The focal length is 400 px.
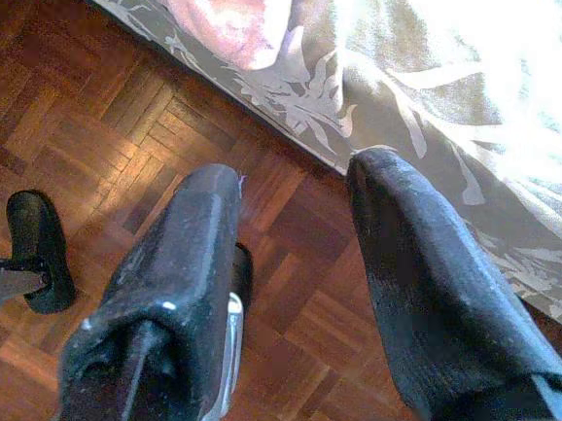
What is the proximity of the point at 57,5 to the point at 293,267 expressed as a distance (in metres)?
0.57

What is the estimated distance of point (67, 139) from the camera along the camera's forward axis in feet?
2.13

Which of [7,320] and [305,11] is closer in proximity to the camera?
[305,11]

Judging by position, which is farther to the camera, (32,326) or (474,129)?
(32,326)

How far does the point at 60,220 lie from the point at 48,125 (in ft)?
0.52

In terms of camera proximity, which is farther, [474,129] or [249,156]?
[249,156]

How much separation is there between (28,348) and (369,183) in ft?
2.56

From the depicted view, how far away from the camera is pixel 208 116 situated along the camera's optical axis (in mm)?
650

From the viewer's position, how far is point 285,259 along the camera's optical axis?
2.222 feet

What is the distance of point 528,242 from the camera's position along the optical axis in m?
0.33

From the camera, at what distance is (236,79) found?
393 mm

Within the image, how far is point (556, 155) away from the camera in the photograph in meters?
0.25

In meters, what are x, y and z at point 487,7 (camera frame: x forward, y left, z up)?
(0.225, -0.122, 0.120)

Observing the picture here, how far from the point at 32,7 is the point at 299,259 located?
1.952 ft

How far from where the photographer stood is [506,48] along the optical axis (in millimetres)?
226

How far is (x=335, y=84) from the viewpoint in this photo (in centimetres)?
26.2

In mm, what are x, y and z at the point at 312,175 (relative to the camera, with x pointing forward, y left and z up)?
(662, -53, 59)
